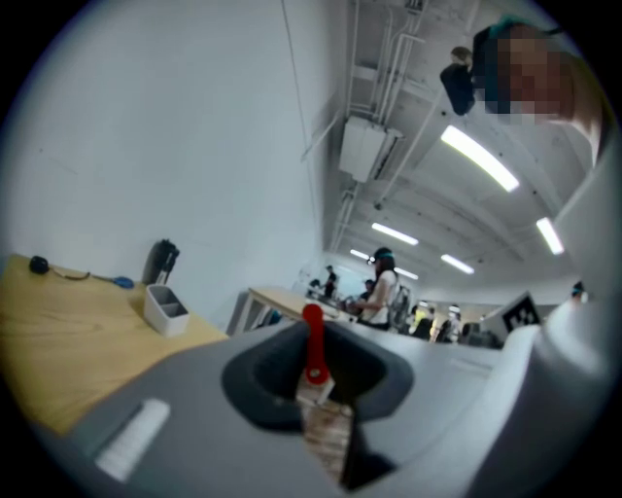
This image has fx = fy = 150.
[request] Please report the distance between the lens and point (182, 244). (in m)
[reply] About 0.517 m from the camera.
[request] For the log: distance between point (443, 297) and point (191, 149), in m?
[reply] 7.037 m
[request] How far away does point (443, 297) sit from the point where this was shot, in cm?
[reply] 431.0 cm.
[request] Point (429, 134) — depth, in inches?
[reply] Somewhere near 57.3 in.
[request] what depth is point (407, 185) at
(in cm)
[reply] Estimated at 249.1 cm.
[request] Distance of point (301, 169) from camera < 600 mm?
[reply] Nope
